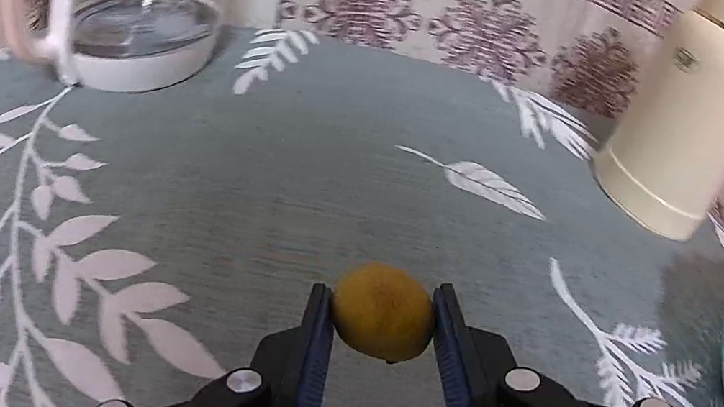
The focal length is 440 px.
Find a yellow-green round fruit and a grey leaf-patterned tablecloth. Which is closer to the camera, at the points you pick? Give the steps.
Yellow-green round fruit: at (383, 320), depth ~ 11.1 cm
Grey leaf-patterned tablecloth: at (211, 185), depth ~ 23.6 cm
Comparison: 11.1 < 23.6
Answer: yellow-green round fruit
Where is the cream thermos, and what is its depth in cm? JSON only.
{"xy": [697, 97], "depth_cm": 28.2}
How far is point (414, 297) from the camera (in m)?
0.116
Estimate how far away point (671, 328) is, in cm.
23.7
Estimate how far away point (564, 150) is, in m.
0.406
